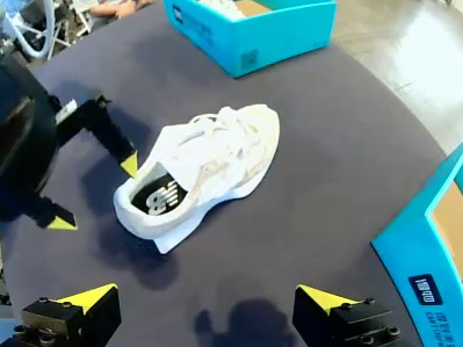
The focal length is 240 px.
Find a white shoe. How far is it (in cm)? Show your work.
Pixel: (208, 161)
Edges: (169, 127), (222, 201)
Apparent size = √((222 - 169)² + (201 - 127)²) = 91 px
True size ≈ 12.3 cm
Depth = focal length × true size / apparent size = 240 × 12.3 / 91 = 32.4 cm
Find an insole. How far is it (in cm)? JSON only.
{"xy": [161, 194], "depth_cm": 33.9}
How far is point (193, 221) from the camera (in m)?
0.331
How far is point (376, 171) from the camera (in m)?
0.361
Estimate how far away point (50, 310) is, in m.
0.064
